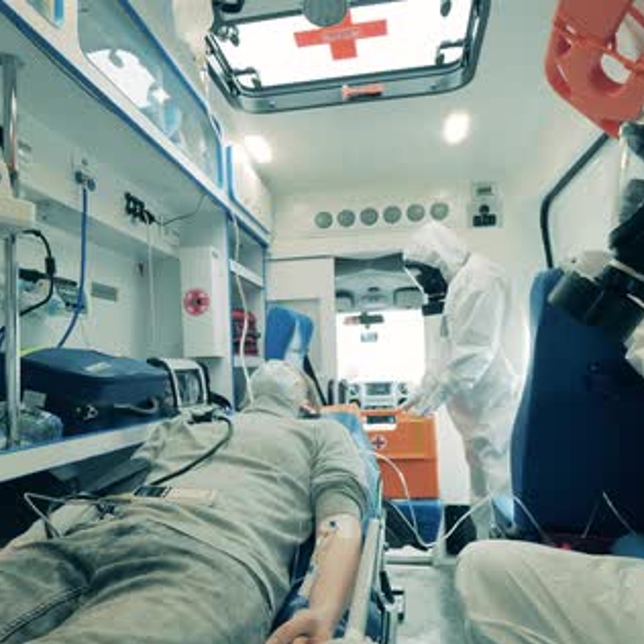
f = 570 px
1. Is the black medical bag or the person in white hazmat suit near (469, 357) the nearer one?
The black medical bag
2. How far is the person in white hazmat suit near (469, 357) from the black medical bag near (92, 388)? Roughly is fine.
1.6 m
